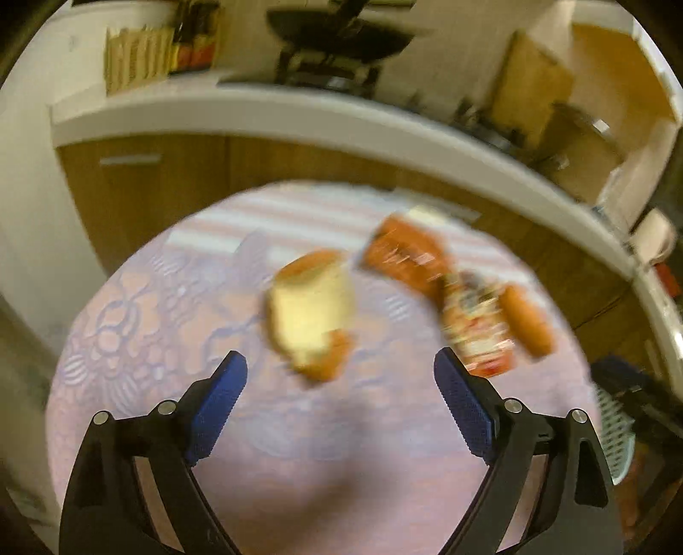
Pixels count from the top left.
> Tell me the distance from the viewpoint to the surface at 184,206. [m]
Estimated at 0.356 metres.
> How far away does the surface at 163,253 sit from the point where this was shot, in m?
Roughly 0.193 metres.
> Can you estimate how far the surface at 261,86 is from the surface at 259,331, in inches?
My estimate is 12.7 inches.
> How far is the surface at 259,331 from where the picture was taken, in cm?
Around 17.8 centimetres.
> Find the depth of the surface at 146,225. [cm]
Maybe 37.5 centimetres.
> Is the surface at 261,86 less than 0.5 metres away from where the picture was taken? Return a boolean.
true
